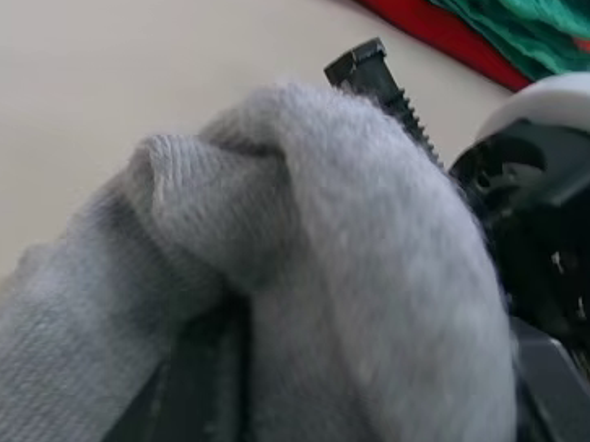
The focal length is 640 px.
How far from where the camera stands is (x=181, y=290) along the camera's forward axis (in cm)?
8.9

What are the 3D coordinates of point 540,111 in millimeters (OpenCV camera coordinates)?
(57, -25, 151)

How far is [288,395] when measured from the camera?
2.94 inches

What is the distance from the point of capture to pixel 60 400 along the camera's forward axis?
78 mm

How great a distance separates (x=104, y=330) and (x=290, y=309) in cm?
2.6

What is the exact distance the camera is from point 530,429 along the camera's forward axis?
6.3 cm

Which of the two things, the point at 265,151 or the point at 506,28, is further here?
the point at 506,28

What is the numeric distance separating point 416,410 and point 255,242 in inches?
1.22

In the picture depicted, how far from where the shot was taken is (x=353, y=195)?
0.068 metres

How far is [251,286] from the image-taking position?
0.084 m

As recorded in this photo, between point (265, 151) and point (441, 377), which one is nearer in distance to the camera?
point (441, 377)

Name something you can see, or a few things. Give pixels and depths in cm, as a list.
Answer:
- grey socks [291, 364]: 7.5 cm

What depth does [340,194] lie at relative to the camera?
0.225 ft

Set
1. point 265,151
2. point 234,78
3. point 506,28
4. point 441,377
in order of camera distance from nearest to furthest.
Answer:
1. point 441,377
2. point 265,151
3. point 234,78
4. point 506,28

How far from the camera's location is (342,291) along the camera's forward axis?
0.067 metres

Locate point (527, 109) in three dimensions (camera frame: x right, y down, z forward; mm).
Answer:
(55, -26, 155)

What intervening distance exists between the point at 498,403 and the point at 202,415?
3.0cm
